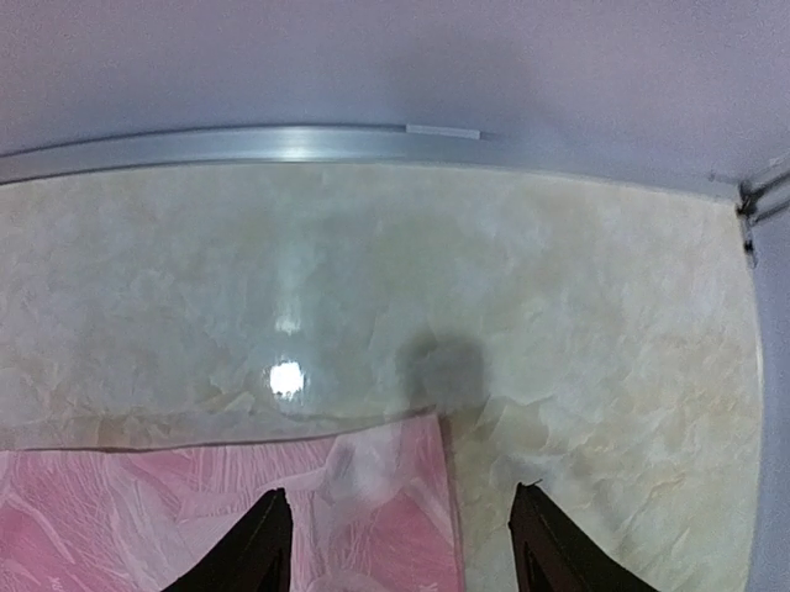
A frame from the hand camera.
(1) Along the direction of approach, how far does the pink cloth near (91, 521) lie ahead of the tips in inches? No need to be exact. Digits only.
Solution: 1
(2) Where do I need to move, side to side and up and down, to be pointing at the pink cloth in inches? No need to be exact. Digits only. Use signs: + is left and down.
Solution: (6, 3)
